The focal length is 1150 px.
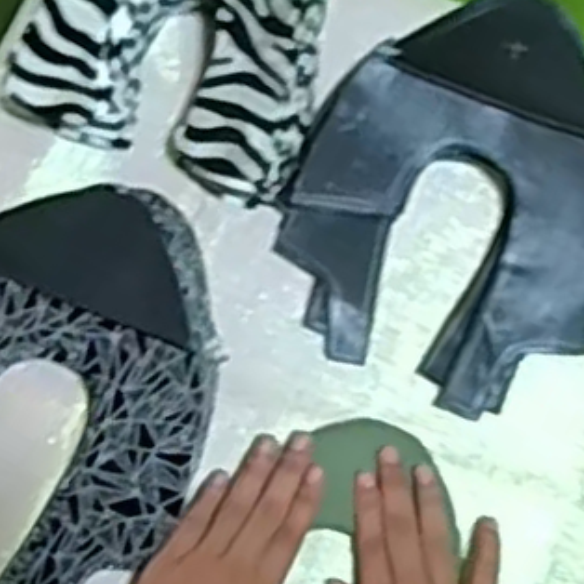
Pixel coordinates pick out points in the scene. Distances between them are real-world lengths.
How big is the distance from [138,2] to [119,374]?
0.704ft

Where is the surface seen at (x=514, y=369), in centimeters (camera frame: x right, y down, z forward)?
(12.8, 4.5, 66.0)

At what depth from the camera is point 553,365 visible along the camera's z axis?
657 mm

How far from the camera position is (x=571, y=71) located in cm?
66.0

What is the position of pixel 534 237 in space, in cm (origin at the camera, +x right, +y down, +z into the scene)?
(14.0, -3.2, 66.5)

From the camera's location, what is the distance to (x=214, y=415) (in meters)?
0.662

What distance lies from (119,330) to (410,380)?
0.170 m

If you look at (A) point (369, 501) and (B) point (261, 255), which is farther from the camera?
(B) point (261, 255)

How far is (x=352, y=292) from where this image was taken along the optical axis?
2.214ft

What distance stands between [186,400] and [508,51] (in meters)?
0.271

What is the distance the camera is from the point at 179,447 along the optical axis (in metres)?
0.629

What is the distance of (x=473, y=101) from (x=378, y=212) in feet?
0.274

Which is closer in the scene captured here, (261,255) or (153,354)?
(153,354)

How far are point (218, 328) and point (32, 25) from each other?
200 millimetres

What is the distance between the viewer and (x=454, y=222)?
69.0cm

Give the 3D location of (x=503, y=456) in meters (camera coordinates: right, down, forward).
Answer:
(0.121, 0.094, 0.653)

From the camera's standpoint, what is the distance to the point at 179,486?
629mm

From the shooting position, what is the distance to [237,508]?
0.624 meters

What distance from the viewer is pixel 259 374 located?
672mm

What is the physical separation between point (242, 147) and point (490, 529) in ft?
0.838
